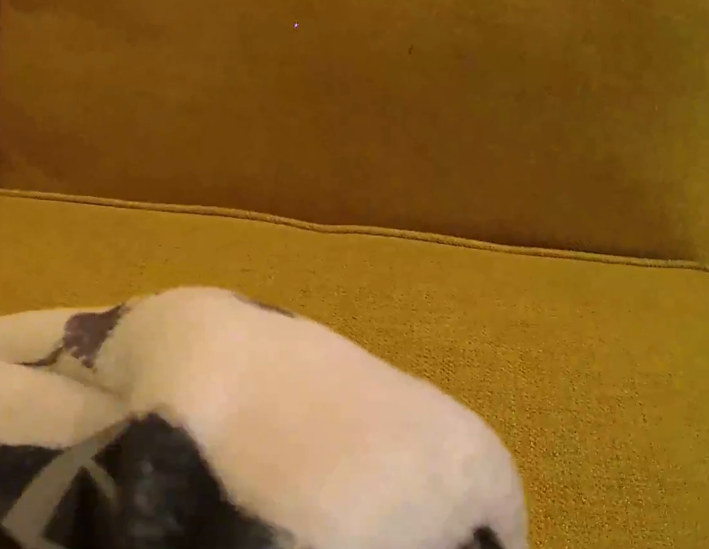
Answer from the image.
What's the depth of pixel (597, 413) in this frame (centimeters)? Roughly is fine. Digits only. 32
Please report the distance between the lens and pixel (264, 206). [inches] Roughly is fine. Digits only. 16
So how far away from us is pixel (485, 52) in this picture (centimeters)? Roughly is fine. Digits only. 39
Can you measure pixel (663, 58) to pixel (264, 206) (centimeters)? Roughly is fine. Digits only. 27
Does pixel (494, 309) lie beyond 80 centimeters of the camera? No.
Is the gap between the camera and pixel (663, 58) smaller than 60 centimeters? Yes.
